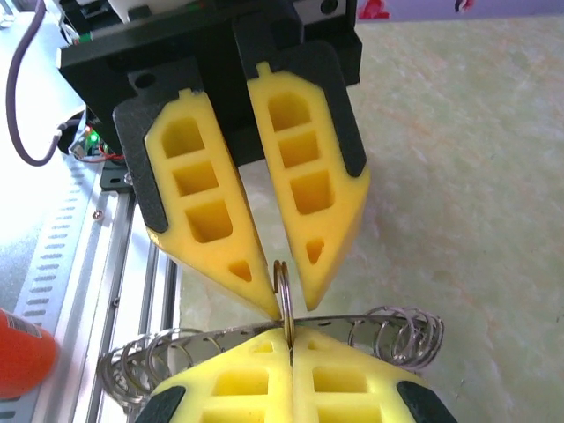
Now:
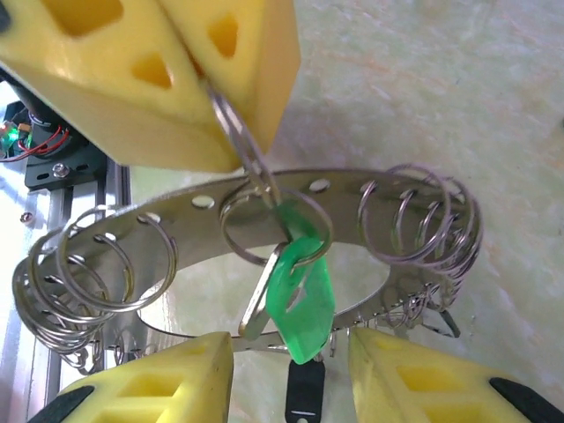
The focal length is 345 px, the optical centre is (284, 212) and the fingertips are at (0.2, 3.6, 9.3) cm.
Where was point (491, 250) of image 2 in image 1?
[490, 324]
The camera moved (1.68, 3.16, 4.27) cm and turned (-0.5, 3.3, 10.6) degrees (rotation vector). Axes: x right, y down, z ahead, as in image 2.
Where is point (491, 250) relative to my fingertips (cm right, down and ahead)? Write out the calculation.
Same point in image 1: (490, 324)
Lens distortion: small
With the camera's turn undone = (490, 324) rotated by (0.5, -3.3, -10.6) degrees = (480, 280)
Parallax in y = 280 − 250 = 30 px
Pixels from centre = 280 − 212 = 68 px
Depth = (focal length × move down − pixels from centre × move ahead) / parallax = (345 × 3.16 − 68 × 4.27) / 30 = (1090.2 − 290.36) / 30 = 799.84 / 30 = 26.7 cm
Right of the camera ≈ 16.2 cm
Down from the camera ≈ 3.0 cm
From the fingertips = (right, down, depth) − fingertips = (16.2, 3.0, 26.7) − (0.2, 3.6, 9.3) = (16.0, -0.6, 17.4) cm
Would closing now pinch that exact spot? no
